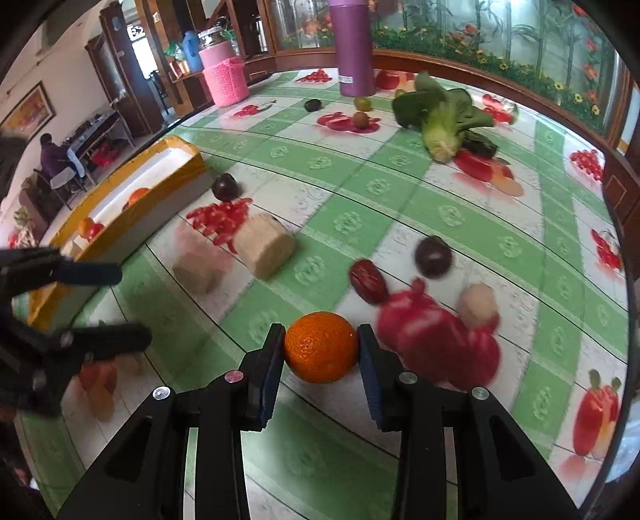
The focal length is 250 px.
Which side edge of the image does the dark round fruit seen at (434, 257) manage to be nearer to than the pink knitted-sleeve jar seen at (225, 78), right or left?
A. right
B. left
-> A
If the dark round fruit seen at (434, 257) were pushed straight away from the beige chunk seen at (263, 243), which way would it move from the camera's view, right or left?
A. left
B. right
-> B
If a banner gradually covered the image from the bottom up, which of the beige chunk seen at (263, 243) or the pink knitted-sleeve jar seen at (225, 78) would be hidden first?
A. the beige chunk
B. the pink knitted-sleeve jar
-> A
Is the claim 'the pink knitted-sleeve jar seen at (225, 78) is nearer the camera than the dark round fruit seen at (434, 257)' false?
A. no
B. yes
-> B
